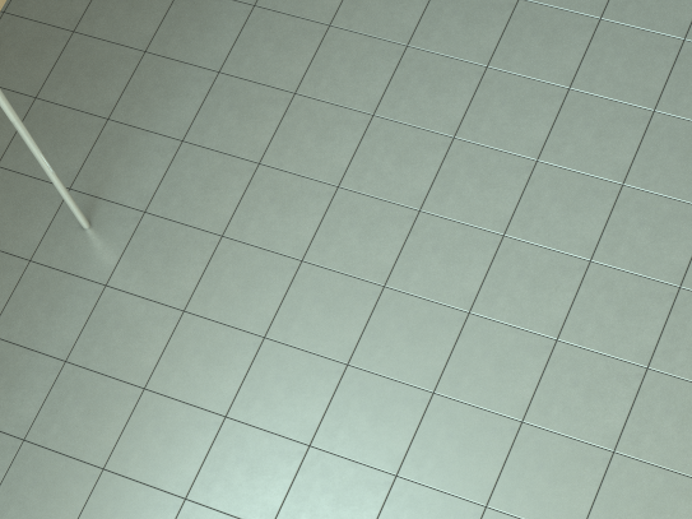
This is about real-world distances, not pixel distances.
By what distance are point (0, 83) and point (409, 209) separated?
175cm

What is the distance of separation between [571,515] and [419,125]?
163 cm

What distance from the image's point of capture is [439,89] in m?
4.44

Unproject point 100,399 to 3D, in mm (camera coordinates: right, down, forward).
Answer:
(-865, 482, 3964)

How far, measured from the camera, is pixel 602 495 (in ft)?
11.2

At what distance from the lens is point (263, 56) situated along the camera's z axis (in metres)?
4.67

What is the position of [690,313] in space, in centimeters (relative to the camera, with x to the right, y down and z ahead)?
(115, 16, 373)

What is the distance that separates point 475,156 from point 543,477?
128 centimetres

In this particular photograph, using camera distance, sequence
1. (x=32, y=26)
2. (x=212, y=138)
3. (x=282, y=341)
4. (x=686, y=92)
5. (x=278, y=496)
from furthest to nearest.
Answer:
1. (x=32, y=26)
2. (x=212, y=138)
3. (x=686, y=92)
4. (x=282, y=341)
5. (x=278, y=496)

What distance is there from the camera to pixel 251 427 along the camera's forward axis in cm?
379

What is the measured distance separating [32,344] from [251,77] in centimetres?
132

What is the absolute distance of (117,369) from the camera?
4.02m

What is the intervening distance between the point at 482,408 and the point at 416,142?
110cm

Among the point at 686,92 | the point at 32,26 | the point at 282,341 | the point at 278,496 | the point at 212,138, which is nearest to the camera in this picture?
the point at 278,496

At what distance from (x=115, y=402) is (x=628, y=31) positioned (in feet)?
7.58

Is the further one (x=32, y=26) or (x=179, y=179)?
(x=32, y=26)

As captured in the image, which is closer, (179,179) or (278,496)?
(278,496)

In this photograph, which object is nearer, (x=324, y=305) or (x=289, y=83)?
(x=324, y=305)

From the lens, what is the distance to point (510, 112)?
4.32 metres

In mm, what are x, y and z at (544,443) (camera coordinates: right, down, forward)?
(646, 566, 3558)

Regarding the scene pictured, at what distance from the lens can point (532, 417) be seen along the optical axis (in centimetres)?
362

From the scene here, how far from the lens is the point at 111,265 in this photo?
4269mm

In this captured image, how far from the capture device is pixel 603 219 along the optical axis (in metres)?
4.00
